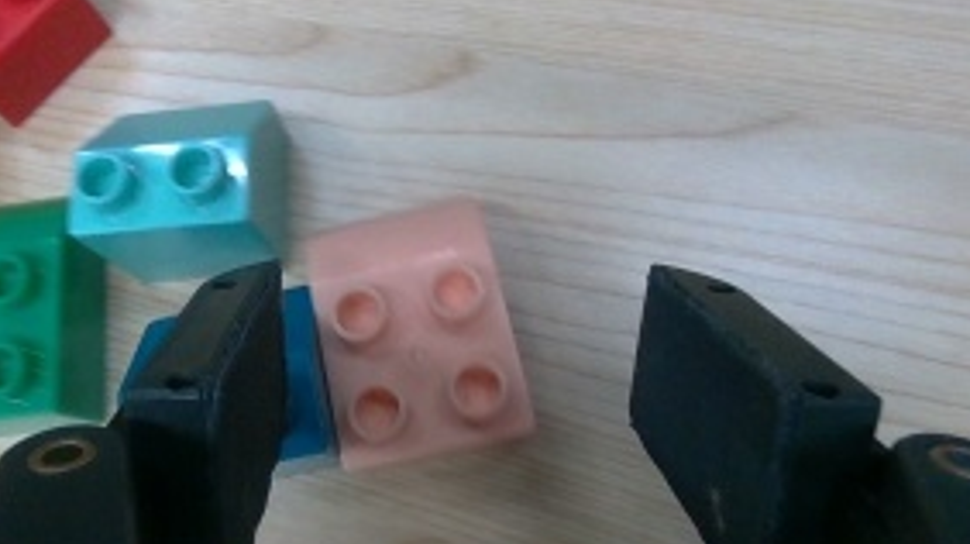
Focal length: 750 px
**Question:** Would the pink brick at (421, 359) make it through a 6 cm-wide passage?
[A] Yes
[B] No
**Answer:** [A]

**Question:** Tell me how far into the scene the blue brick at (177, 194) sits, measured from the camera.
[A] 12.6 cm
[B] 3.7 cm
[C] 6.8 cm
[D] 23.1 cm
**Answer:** [A]

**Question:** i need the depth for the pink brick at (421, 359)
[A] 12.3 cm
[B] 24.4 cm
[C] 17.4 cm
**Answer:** [A]

